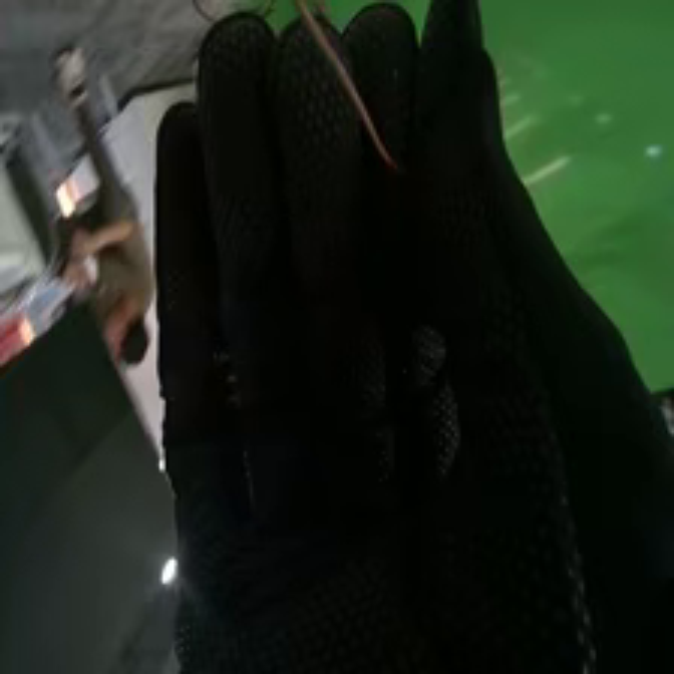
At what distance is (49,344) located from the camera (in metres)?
0.612

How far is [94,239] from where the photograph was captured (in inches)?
87.13

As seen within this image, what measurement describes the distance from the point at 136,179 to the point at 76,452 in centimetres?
222.9

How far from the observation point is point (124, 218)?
2228 millimetres

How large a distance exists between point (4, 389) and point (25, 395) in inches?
1.01

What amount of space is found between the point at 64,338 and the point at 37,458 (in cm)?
13.0

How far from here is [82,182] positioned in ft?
7.483

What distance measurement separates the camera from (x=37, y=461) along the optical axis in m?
0.567

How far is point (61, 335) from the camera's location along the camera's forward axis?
62.8 centimetres

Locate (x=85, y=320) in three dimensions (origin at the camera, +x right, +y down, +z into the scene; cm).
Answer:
(-50.1, -1.6, 66.3)

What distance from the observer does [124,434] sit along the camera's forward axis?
0.683 meters

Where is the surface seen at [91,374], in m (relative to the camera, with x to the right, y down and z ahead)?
(-0.482, 0.044, 0.654)

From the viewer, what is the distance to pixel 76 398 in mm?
628

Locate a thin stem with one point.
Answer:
(353, 91)
